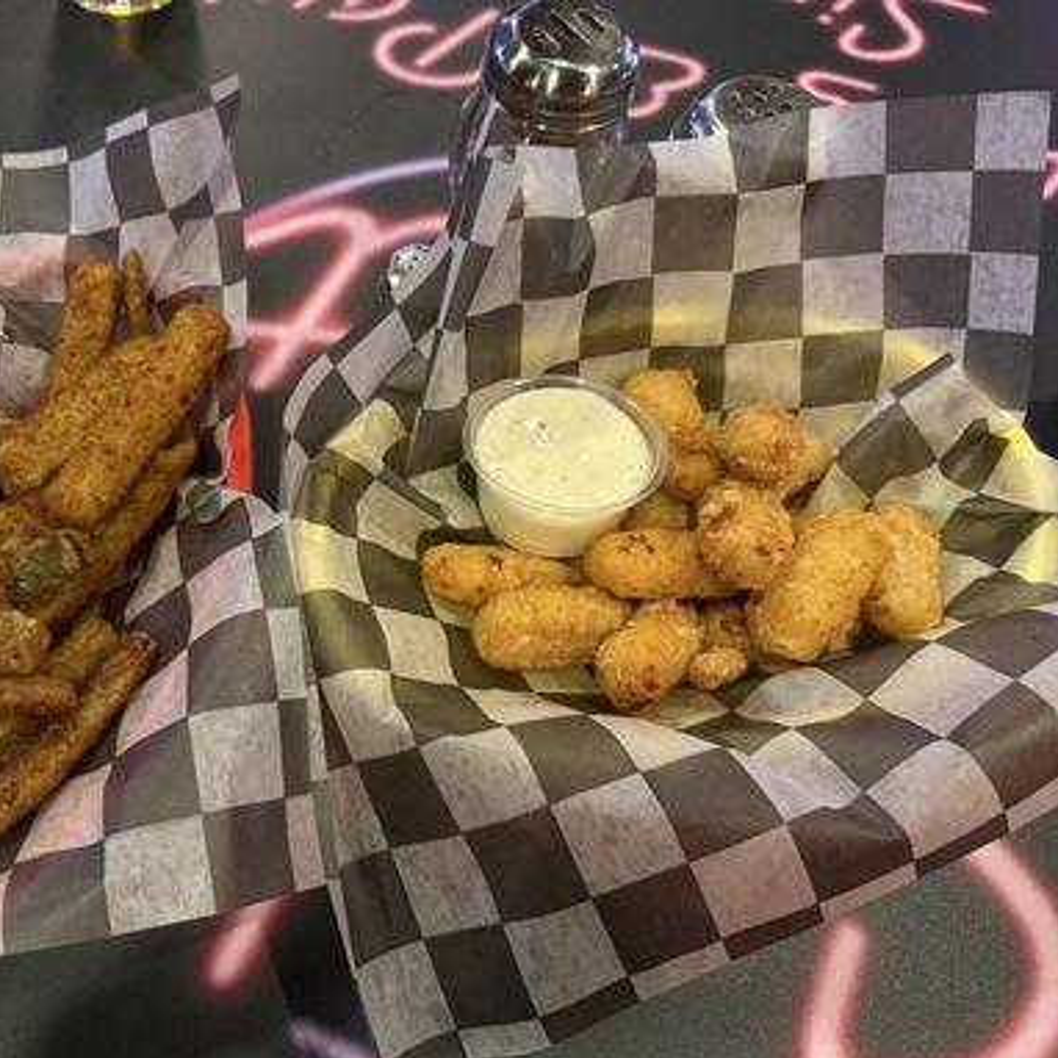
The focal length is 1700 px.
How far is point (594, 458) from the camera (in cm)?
53.6
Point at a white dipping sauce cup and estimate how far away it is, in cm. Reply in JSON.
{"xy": [547, 516], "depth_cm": 52.6}
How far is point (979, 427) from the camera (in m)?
0.53
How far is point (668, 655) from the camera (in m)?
0.50
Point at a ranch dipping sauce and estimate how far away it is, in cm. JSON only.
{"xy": [560, 461], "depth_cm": 53.4}
